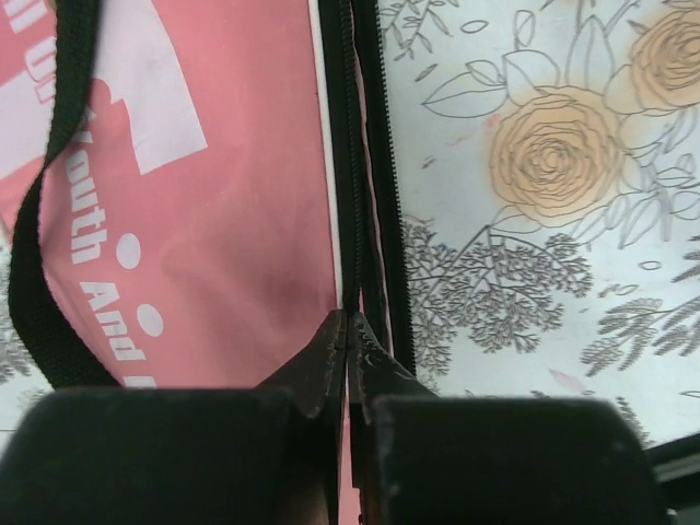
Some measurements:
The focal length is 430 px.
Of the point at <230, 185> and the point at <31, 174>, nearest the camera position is the point at <230, 185>.
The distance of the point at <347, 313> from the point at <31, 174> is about 0.14 meters.
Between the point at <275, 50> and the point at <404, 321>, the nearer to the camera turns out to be the point at <275, 50>.
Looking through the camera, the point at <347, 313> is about 0.14 meters away.
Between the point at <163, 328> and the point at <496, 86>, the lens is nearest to the point at <496, 86>.
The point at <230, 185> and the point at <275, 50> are 0.05 meters apart.
